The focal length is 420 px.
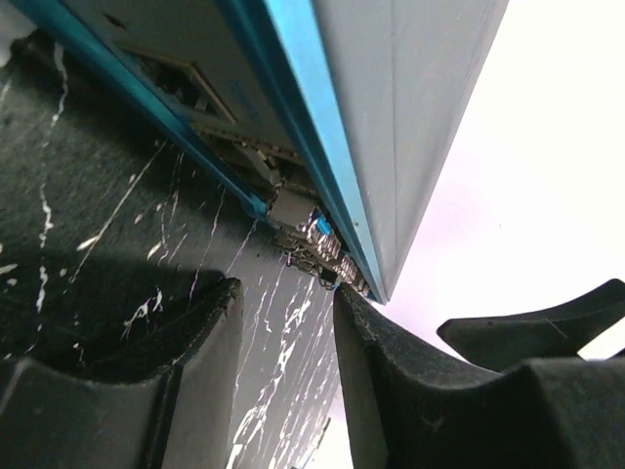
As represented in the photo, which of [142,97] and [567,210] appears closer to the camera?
[142,97]

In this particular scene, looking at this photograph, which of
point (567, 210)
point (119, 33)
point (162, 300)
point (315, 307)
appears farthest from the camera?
point (567, 210)

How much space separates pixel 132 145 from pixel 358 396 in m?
0.069

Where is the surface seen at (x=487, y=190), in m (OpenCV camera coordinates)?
(0.296, -0.075, 0.728)

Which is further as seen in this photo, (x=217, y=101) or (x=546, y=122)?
(x=546, y=122)

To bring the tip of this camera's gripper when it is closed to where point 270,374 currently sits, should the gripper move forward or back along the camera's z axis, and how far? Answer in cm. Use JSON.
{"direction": "forward", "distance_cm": 10.2}

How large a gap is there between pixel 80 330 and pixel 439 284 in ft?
2.339

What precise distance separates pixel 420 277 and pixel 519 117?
1.031 ft

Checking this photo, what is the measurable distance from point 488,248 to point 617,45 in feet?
1.099

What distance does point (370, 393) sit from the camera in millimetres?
77

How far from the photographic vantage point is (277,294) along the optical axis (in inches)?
8.15

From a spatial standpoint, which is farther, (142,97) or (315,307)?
(315,307)

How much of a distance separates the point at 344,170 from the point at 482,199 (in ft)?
2.385

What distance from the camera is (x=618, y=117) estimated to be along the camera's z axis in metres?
0.687

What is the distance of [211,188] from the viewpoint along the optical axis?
0.373 feet

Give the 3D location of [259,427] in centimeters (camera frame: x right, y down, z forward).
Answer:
(-3.5, 12.8, 27.7)

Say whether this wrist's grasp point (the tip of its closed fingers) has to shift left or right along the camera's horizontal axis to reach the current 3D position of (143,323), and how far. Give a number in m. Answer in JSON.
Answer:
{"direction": "left", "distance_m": 0.034}

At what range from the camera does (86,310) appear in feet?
0.278

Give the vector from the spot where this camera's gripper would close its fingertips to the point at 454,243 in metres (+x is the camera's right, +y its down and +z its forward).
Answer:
(0.254, -0.003, 0.589)

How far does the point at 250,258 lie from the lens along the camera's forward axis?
157mm

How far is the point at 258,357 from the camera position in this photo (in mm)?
213

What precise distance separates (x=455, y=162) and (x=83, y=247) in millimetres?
738

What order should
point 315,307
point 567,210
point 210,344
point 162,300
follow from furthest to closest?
point 567,210 > point 315,307 > point 162,300 > point 210,344

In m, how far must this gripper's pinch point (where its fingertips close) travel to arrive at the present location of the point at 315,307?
0.158

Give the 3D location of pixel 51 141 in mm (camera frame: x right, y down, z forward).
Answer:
(-41, -15, 64)

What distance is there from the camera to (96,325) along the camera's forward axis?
3.50 inches

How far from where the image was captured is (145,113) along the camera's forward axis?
0.237 ft
